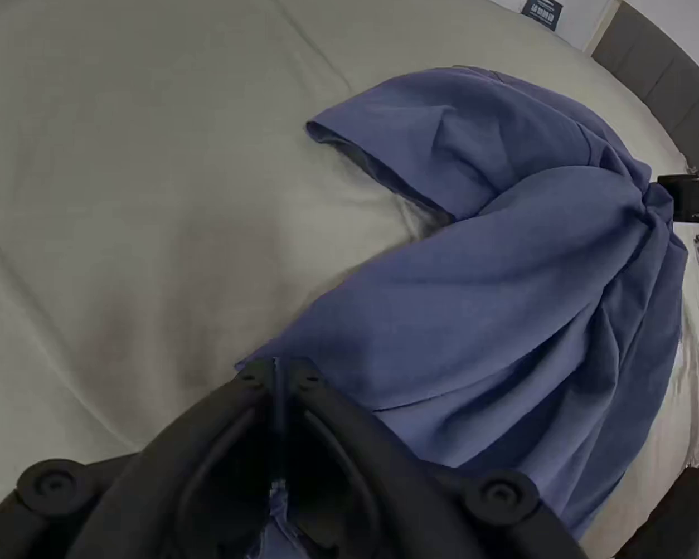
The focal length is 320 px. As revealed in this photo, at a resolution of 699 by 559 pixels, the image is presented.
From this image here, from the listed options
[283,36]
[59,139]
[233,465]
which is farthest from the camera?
[283,36]

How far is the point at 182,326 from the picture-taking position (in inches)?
4.36

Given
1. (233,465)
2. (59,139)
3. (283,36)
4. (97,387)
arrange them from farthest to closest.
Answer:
(283,36)
(59,139)
(97,387)
(233,465)

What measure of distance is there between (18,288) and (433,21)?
1.702ft

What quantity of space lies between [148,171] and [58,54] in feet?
0.632

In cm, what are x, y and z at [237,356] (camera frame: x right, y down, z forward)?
(-4.1, 3.1, 11.4)

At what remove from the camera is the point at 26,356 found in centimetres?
8.1

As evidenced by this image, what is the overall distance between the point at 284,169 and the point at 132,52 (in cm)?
17.3

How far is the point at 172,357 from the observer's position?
106 millimetres

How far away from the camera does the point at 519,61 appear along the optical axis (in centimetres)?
36.6

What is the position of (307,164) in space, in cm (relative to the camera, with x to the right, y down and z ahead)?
(-2.1, -6.0, 15.7)

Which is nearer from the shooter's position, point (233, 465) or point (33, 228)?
point (233, 465)

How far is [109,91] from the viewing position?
0.448ft

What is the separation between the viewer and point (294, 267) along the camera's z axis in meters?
0.134

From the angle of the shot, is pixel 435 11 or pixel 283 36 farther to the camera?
pixel 435 11

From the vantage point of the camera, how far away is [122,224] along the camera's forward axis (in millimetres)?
114

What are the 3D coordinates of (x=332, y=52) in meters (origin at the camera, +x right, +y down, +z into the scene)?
(-0.006, -0.183, 0.213)

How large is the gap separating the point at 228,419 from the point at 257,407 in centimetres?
1.0

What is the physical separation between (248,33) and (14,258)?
24.2cm

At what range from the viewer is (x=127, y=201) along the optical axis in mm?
118

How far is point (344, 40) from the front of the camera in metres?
0.228

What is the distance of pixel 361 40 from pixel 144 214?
252mm
